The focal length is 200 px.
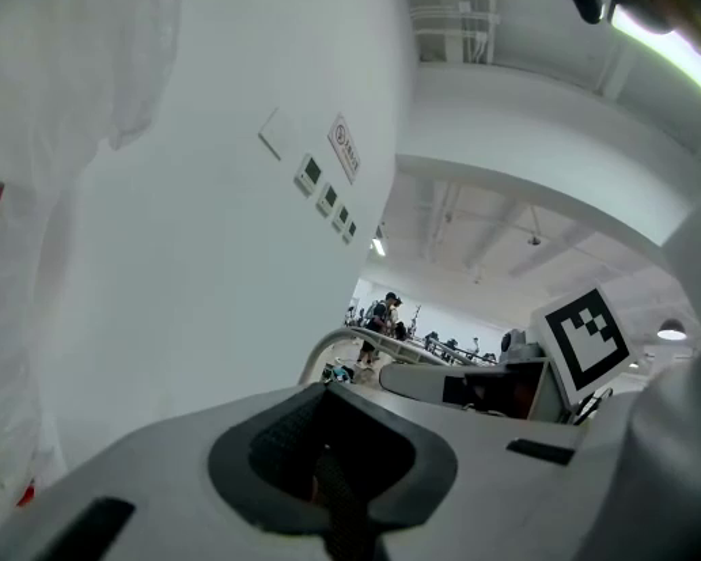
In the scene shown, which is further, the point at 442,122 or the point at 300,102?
the point at 442,122

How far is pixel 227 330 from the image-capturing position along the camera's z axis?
40.3cm

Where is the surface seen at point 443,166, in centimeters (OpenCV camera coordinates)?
(59.9, -71.3, 117.5)

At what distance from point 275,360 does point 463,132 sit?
5.488 feet

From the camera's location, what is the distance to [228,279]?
374 mm

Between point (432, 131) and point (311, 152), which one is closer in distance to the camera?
point (311, 152)

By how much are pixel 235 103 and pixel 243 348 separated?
0.543m

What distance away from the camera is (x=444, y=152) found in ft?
3.725

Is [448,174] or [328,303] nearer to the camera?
[328,303]

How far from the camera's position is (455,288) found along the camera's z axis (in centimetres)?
450.3

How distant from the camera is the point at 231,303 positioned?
1.301ft

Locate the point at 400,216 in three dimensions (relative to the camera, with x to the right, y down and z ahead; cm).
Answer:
(99.5, -126.0, 398.5)

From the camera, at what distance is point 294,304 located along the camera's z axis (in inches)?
25.24

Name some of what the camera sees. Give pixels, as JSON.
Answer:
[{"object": "black mesh strip", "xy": [337, 486]}]

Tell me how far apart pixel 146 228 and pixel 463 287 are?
5145mm

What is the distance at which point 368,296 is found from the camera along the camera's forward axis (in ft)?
16.009

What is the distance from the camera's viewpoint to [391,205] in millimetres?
3785

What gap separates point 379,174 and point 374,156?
149 mm
